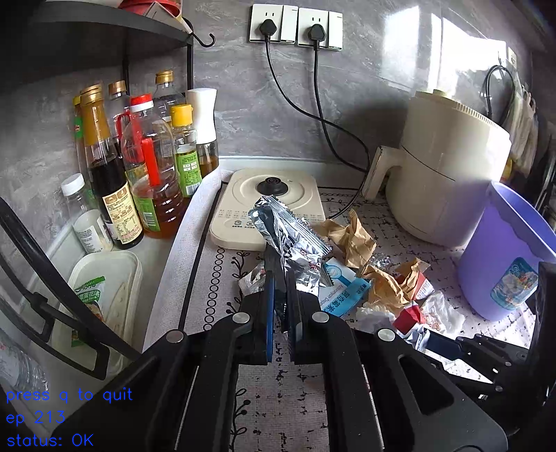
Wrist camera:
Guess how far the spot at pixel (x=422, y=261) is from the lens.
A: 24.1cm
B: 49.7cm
A: 24.1cm

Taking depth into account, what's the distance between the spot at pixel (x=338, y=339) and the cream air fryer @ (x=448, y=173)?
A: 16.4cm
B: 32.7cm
B: 32.7cm

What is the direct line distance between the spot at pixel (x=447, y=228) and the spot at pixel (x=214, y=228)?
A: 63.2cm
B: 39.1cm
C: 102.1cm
B: 39.1cm

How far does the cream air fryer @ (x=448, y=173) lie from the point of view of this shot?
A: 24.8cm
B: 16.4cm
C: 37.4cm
A: 24.8cm

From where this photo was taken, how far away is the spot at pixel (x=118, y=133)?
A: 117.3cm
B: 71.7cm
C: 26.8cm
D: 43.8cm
C: 26.8cm

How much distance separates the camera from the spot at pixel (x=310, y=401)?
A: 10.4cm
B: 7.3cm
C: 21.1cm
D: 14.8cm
D: 14.8cm

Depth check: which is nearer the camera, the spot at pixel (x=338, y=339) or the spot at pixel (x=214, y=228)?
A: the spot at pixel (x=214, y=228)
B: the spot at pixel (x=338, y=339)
B: the spot at pixel (x=338, y=339)

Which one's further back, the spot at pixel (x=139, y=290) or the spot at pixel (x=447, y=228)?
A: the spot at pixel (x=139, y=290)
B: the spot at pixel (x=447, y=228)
B: the spot at pixel (x=447, y=228)

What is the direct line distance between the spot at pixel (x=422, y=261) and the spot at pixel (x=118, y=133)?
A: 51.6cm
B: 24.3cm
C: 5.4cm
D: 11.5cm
A: 51.6cm

